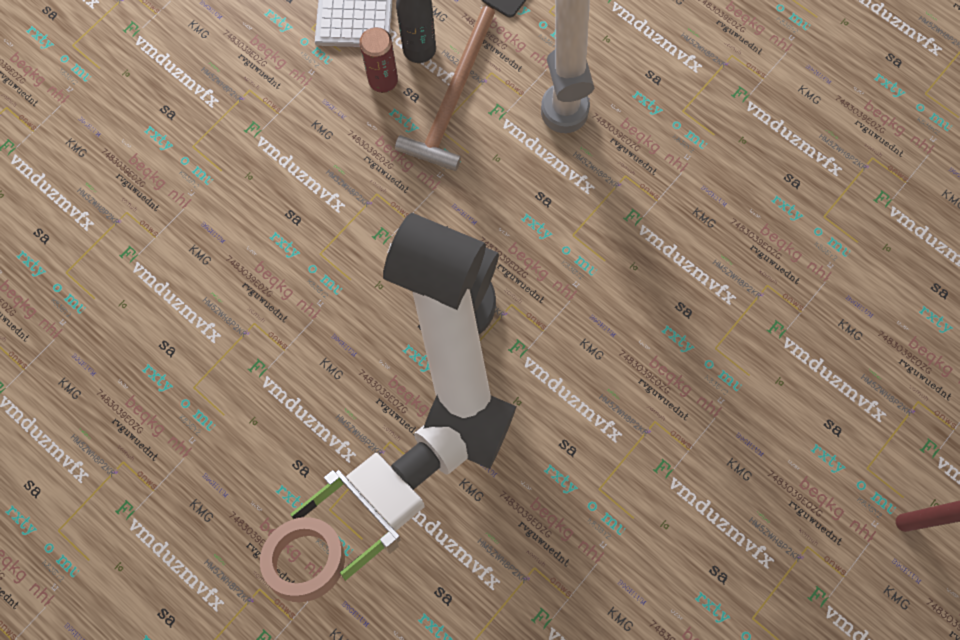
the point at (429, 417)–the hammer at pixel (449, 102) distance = 0.62 meters
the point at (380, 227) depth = 1.77 meters
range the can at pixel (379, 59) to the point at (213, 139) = 0.33 meters
